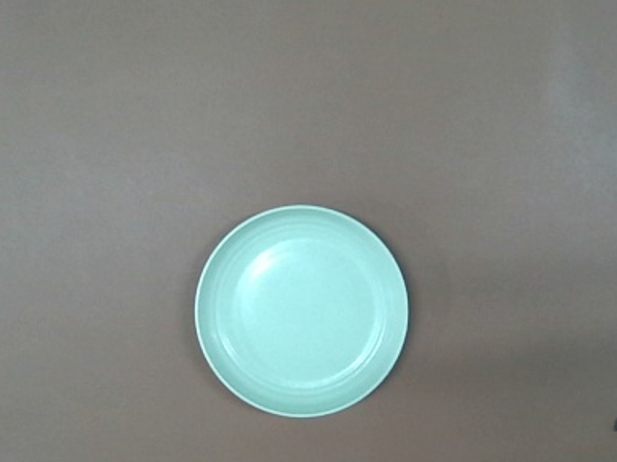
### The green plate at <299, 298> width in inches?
7.8

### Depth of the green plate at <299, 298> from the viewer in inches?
23.5

